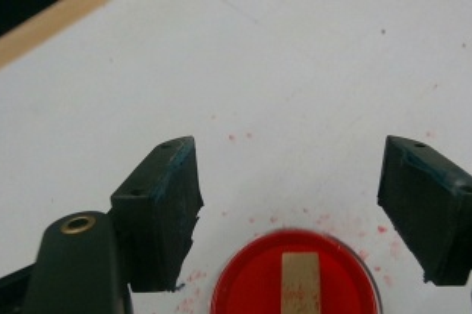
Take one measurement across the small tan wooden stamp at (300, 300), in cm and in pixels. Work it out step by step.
Physical size ≈ 1.6 cm
Endpoints: (281, 300), (319, 300)
Apparent size = 319 - 281 = 38 px
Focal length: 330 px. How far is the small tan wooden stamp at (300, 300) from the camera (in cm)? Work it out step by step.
Depth = focal length × physical size / apparent size = 330 × 1.6 / 38 = 13.9 cm
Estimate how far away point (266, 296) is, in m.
0.153
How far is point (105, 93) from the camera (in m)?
0.260
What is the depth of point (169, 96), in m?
0.245
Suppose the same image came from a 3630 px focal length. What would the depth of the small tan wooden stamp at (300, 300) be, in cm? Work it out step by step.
Depth = focal length × physical size / apparent size = 3630 × 1.6 / 38 = 152.8 cm
